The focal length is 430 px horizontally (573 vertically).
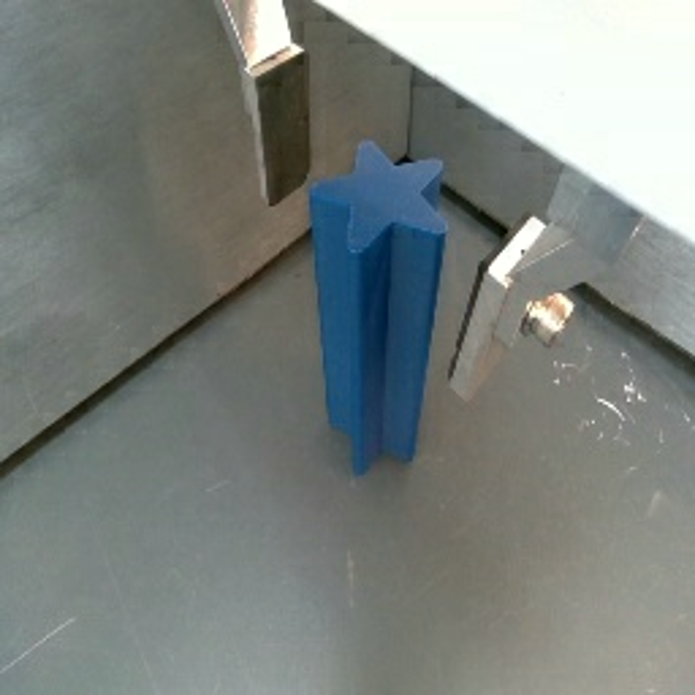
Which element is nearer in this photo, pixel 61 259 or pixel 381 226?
pixel 381 226

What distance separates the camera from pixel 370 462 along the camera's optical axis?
0.636 ft

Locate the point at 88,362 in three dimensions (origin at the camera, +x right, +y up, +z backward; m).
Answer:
(-0.126, -0.004, -0.212)

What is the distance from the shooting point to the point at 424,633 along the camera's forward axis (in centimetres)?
16.1

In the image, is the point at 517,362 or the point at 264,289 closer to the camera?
the point at 517,362

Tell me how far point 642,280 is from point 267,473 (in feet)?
0.669

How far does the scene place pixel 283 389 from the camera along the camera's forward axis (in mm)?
219

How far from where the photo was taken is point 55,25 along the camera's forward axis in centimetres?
20.2

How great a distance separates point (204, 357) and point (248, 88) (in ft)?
0.441

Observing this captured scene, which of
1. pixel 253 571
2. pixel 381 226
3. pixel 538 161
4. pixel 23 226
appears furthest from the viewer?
pixel 538 161

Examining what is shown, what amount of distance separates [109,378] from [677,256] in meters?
0.291

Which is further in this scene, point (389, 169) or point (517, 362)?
point (517, 362)

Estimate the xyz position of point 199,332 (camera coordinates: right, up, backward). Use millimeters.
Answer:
(-79, 8, -240)

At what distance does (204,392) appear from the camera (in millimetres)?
220

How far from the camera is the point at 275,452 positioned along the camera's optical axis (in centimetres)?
20.2

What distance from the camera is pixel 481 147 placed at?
0.894 ft

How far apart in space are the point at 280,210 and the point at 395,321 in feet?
0.448

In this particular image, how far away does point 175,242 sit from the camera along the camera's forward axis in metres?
0.230

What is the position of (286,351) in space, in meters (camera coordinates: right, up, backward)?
(-0.029, 0.000, -0.231)

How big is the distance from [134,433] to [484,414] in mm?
173

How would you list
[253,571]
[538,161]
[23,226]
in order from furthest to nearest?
[538,161], [23,226], [253,571]

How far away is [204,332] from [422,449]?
129 millimetres

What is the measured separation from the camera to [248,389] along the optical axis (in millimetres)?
220
